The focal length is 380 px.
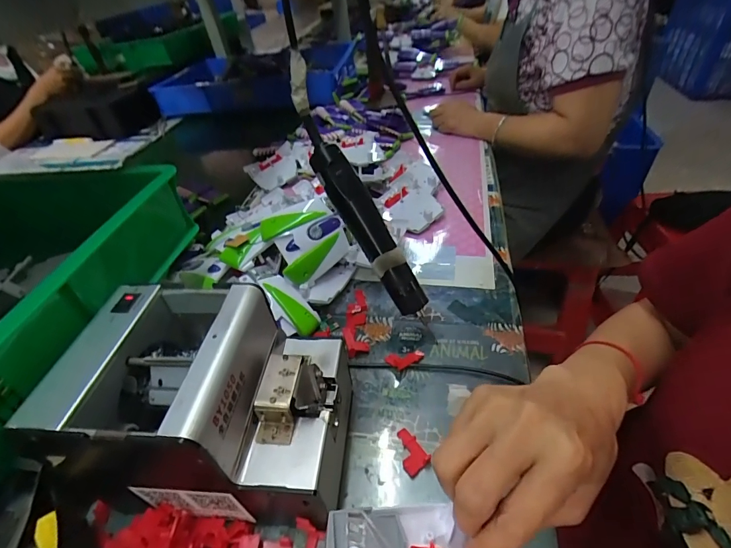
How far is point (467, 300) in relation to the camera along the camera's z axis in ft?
1.503

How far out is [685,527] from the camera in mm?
230

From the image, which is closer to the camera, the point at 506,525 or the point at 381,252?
the point at 506,525

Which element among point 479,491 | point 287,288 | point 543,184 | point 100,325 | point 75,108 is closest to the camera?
point 479,491

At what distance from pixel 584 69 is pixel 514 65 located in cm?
22.7

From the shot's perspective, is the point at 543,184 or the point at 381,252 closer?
the point at 381,252

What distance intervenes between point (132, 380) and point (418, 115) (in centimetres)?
78.6

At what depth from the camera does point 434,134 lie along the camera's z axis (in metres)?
0.787

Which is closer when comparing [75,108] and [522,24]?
[522,24]

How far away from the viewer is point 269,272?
463 mm

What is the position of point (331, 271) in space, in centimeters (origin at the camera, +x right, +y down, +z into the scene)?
(-4.3, -0.3, 48.3)

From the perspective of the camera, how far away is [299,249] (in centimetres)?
45.2

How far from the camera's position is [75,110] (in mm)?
953

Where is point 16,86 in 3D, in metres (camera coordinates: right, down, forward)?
(-0.978, -0.526, 1.066)

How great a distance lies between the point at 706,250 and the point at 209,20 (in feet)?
4.388

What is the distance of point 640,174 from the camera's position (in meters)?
1.064

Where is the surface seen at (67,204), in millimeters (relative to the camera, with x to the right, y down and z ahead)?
(-335, -78, 427)

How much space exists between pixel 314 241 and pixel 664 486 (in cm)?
37.2

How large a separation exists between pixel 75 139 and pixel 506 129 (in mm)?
1074

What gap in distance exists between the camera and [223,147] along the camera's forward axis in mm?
1085

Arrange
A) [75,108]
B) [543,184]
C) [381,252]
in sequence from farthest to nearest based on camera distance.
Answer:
[75,108] > [543,184] > [381,252]

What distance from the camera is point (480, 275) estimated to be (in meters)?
0.481

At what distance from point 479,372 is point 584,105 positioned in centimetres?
48.3
